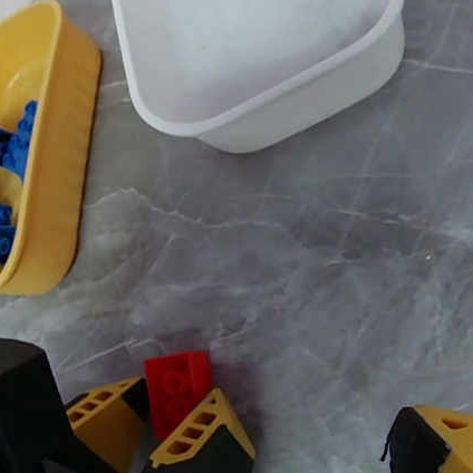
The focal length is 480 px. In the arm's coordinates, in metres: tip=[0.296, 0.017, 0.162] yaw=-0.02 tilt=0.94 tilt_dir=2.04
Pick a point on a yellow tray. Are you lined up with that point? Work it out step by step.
Yellow tray: pixel (34, 57)
Where the gripper would land, going straight down: (358, 385)
Offset right in the image ≈ -0.262 m
Offset up in the image ≈ 0.289 m
Image right, in the arm's axes = (cos(yaw), sin(yaw)) = (cos(-0.02), sin(-0.02)) = (1.000, -0.020)
Image up, in the arm's axes = (-sin(yaw), cos(yaw)) = (0.020, 1.000)
Move = offset right × image right + offset up × image up = -0.262 × (1.000, -0.020) + 0.289 × (0.020, 1.000) = (-0.256, 0.294) m
New position = tip + move = (0.296, 0.017) + (-0.256, 0.294) = (0.040, 0.311) m
Length of the move = √((-0.256)² + 0.294²) = 0.390 m
Lined up (within 0.02 m)? 0.390 ≥ 0.02, so no
